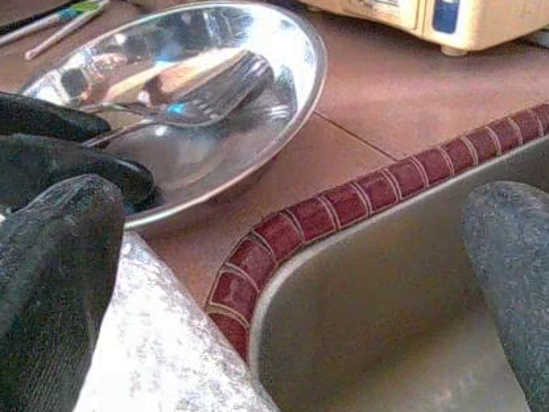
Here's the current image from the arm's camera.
Between the point at column 306, row 193 and the point at column 65, row 272, how far is it in cm? Answer: 18.4 cm
I need to know which of the point at column 164, row 349 and the point at column 368, row 9 is farther from the camera. Answer: The point at column 368, row 9
Pick the farther one: the point at column 306, row 193 or the point at column 65, row 272. Answer: The point at column 306, row 193
Nearer to camera: the point at column 308, row 326, or the point at column 141, row 396? Answer: The point at column 141, row 396
Compute the depth of the point at column 242, row 111 in camera coordinates. Measure in cm. Answer: 26.9 cm
